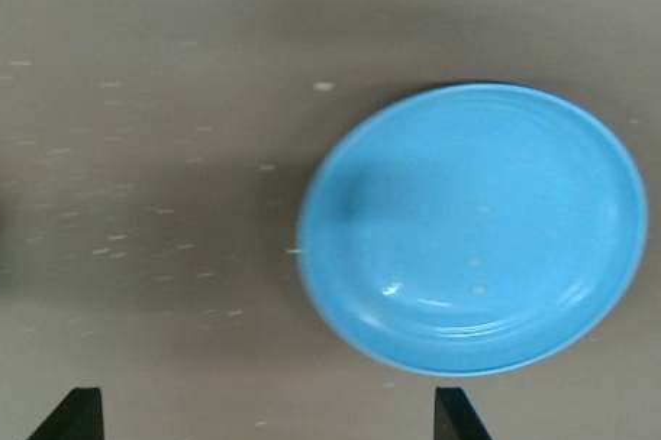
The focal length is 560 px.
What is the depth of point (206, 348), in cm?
41.0
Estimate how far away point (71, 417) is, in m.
0.131
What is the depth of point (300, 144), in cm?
33.8
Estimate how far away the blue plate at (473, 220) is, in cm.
32.4
